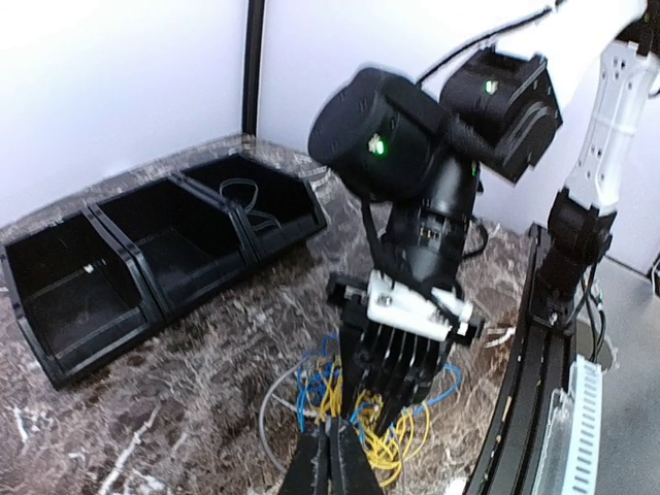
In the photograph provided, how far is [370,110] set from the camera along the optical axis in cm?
17.1

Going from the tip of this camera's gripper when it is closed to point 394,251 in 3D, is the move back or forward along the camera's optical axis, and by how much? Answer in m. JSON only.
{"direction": "forward", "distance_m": 0.129}

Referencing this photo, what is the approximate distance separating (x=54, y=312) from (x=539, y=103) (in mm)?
481

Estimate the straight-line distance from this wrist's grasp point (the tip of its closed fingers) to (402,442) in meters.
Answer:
0.200

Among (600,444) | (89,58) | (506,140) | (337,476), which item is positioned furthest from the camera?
(89,58)

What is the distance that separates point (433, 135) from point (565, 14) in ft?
0.528

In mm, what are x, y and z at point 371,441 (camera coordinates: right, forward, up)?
(40, 248, -151)

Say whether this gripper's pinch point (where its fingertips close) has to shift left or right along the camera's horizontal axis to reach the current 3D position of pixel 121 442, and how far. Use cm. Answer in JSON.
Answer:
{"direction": "left", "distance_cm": 16.0}

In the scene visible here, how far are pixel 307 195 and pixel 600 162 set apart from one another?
0.360 m

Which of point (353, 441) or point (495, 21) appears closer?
point (353, 441)

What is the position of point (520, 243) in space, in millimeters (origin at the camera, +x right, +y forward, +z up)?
(335, 532, 9)

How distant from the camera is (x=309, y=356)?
31.9cm

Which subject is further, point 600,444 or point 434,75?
point 434,75

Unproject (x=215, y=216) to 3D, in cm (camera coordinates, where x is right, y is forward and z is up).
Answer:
(-11.6, 37.5, 3.6)

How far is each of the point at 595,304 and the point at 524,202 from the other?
0.904ft

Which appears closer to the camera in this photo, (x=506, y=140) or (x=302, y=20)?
(x=506, y=140)

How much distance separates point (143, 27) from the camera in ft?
1.737

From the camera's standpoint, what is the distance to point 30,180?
1.533ft

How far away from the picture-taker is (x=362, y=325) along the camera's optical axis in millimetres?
206

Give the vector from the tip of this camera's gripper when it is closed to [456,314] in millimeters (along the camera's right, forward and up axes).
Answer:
(79, 108, 15)

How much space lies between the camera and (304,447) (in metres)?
0.077

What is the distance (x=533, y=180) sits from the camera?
1.893 feet

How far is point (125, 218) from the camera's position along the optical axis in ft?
1.288

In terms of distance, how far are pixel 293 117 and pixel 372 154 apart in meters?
0.707

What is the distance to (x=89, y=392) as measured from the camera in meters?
0.248

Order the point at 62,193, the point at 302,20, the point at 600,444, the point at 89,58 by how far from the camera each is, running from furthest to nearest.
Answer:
the point at 302,20
the point at 62,193
the point at 89,58
the point at 600,444

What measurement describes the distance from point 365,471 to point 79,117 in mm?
690
